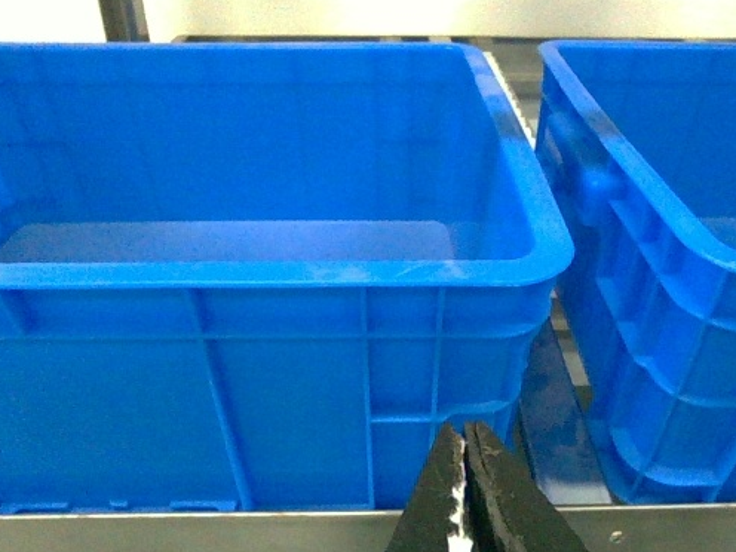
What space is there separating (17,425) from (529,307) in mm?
223

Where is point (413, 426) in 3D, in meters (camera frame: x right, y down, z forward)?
(0.020, 0.067, 0.262)

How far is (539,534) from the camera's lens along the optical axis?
0.231ft

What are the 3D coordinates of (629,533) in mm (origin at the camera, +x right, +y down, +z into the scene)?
(136, 134, 297)

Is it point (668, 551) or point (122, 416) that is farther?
point (668, 551)

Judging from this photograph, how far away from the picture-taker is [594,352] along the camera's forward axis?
1.145 ft

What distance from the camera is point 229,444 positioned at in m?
0.262

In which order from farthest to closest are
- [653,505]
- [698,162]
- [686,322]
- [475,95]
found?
1. [698,162]
2. [475,95]
3. [653,505]
4. [686,322]

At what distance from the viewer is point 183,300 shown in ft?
0.721

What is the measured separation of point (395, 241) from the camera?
20.71 inches

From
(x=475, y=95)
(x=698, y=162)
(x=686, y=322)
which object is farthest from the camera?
(x=698, y=162)

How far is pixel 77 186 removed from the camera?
0.546 m

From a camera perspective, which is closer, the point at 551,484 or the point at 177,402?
the point at 177,402

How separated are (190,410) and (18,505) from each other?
0.124 meters

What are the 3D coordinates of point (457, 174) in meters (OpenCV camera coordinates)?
(0.074, -0.082, 0.492)

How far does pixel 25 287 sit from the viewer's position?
0.700 ft

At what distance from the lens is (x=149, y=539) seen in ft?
0.995

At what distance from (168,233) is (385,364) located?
0.367m

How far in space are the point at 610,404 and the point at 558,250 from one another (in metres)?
0.139

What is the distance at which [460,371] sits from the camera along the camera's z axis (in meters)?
0.243

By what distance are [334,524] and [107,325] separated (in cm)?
14.6

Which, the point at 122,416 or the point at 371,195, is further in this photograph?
the point at 371,195

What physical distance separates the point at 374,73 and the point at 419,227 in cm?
13.7
